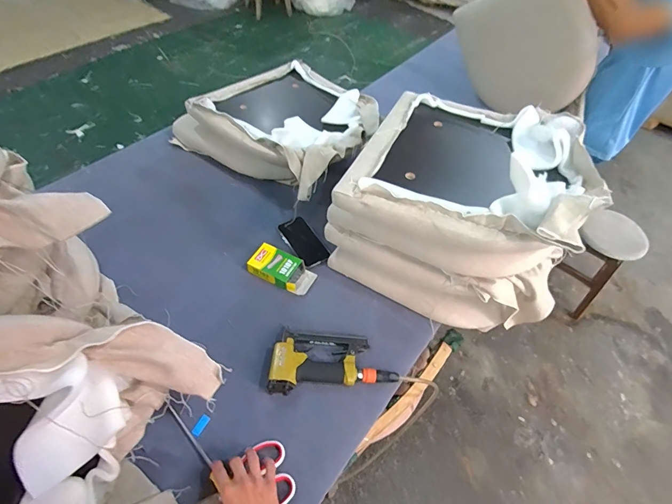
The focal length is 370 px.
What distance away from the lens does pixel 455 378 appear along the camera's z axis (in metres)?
1.563

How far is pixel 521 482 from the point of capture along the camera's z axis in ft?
4.402

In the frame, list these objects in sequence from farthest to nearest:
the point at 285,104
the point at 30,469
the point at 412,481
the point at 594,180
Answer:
1. the point at 412,481
2. the point at 285,104
3. the point at 594,180
4. the point at 30,469

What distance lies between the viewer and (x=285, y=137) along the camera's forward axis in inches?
38.38

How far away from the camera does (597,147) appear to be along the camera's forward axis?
1.293 metres

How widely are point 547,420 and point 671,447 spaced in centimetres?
48.1

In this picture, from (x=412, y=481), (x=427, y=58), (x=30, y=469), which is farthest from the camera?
(x=427, y=58)

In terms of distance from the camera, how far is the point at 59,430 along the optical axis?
17.84 inches

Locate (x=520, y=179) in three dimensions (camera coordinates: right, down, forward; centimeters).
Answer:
(32.8, -12.9, 66.0)

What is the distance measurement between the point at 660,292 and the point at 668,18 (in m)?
1.483

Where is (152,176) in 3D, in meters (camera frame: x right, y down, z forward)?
(-0.566, -0.231, 1.142)

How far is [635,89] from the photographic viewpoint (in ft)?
3.832

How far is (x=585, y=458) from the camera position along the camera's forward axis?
4.600ft

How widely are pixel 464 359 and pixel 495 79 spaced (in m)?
1.160

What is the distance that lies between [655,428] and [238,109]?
6.543 feet

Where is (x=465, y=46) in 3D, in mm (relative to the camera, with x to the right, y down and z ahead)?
(503, -800, 1443)

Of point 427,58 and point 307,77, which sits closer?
point 307,77

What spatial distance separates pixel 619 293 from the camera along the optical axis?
6.195 feet

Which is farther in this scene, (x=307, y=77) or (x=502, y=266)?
(x=307, y=77)

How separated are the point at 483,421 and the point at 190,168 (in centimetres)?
141.7

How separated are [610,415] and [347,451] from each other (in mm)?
1413

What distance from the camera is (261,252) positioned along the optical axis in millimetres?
900
